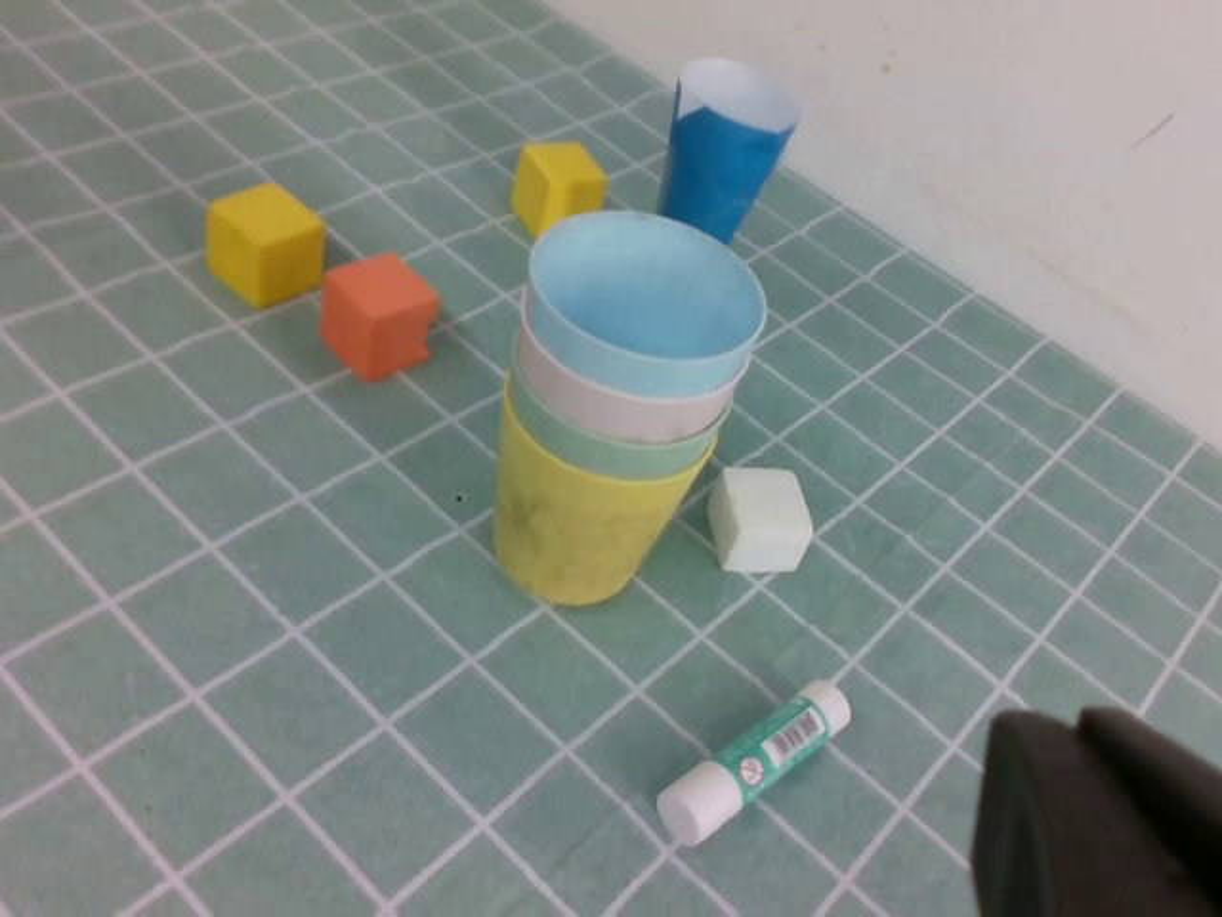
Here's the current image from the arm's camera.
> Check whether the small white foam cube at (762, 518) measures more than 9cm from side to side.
No
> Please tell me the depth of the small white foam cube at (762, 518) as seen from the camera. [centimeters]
49.8cm
